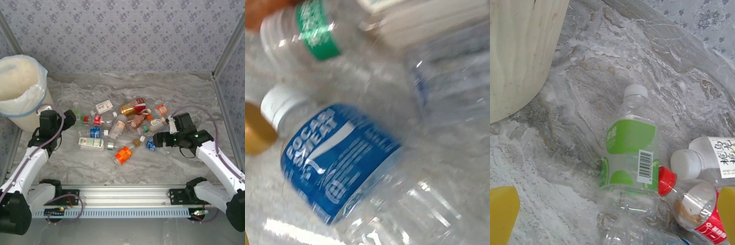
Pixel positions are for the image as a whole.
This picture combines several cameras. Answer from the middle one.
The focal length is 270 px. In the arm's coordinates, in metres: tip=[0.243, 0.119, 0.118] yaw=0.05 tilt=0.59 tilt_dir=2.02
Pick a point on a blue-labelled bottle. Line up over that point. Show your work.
Blue-labelled bottle: pixel (337, 161)
Spot straight below the gripper: (416, 194)
Error right in the picture ≈ -0.034 m
Error up in the picture ≈ 0.025 m
Picture right, in the arm's axes = (cos(yaw), sin(yaw)) = (cos(0.05), sin(0.05)) = (0.999, 0.050)
Picture up, in the arm's axes = (-sin(yaw), cos(yaw)) = (-0.050, 0.999)
Move = error right × picture right + error up × picture up = -0.034 × (0.999, 0.050) + 0.025 × (-0.050, 0.999) = (-0.035, 0.023) m
Goal = tip + move = (0.243, 0.119) + (-0.035, 0.023) = (0.208, 0.142) m
Length of the move = √((-0.035)² + 0.023²) = 0.042 m
Already lined up (within 0.02 m)? 0.042 ≥ 0.02, so no
